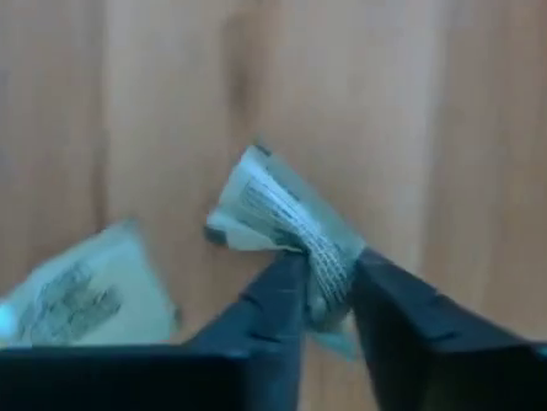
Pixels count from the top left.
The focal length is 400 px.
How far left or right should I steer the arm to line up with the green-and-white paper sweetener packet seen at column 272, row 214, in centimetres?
left by 1.5 centimetres
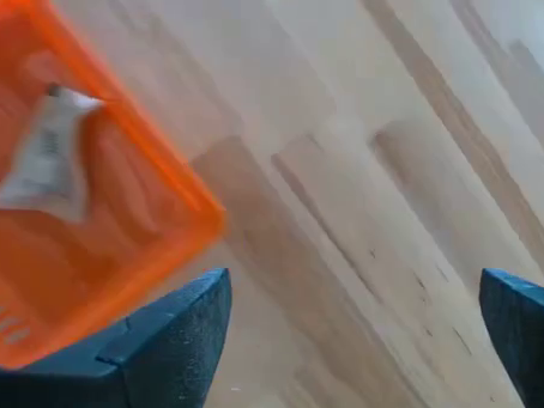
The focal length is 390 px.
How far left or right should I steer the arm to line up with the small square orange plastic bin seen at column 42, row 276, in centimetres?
left by 14.0 centimetres
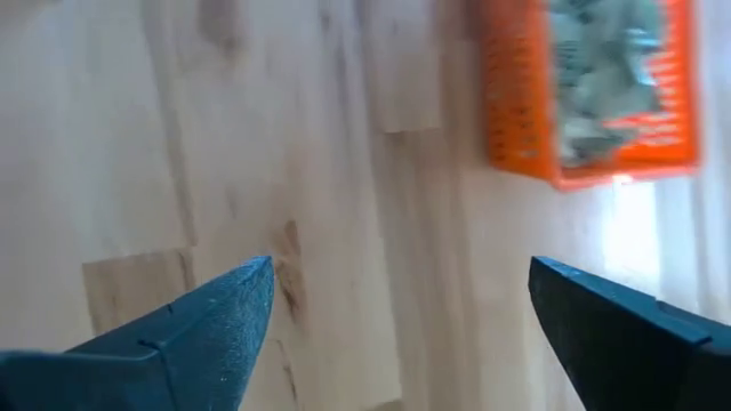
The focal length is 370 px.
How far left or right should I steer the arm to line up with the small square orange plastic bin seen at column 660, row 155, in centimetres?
right by 15.2 centimetres
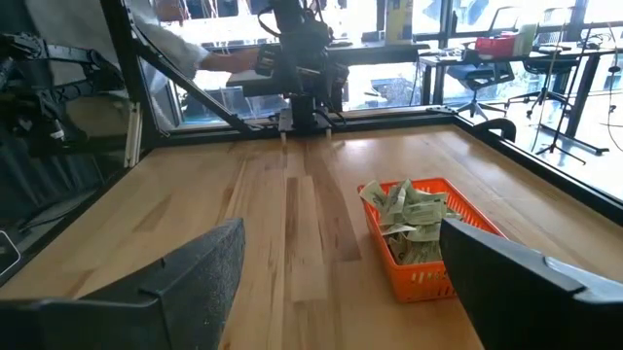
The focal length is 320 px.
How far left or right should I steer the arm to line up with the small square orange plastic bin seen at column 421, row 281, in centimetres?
right by 8.2 centimetres
